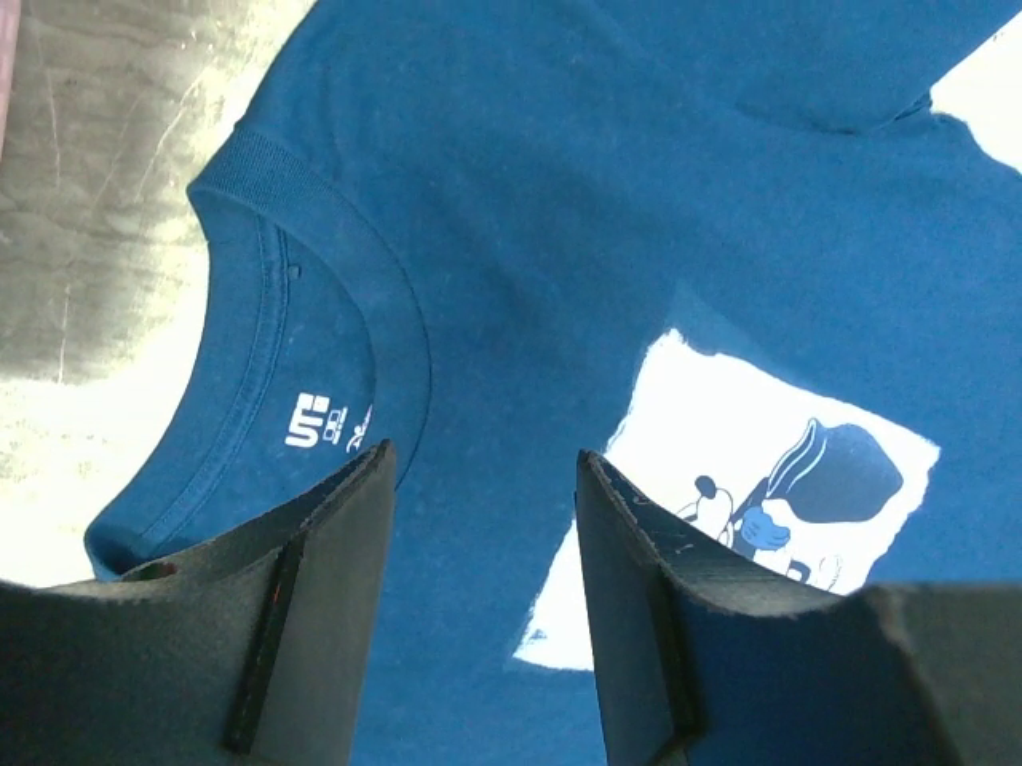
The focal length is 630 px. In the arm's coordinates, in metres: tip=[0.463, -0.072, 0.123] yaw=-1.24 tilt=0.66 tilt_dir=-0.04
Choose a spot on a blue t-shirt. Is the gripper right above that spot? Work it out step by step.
Blue t-shirt: pixel (687, 240)
Spot straight below the gripper: (424, 361)
Gap right in the image ~ 0.109 m
Gap up in the image ~ 0.047 m
Image right, in the arm's axes = (cos(yaw), sin(yaw)) = (cos(-1.24), sin(-1.24)) = (0.325, -0.946)
Image up, in the arm's axes = (-sin(yaw), cos(yaw)) = (0.946, 0.325)
Move = gap right * image right + gap up * image up = 0.109 * (0.325, -0.946) + 0.047 * (0.946, 0.325) = (0.080, -0.088) m
Goal = tip + move = (0.463, -0.072) + (0.080, -0.088) = (0.543, -0.160) m
Distance to move = sqrt(0.080**2 + (-0.088)**2) = 0.119 m
Lined up (within 0.02 m)? 0.119 >= 0.02, so no
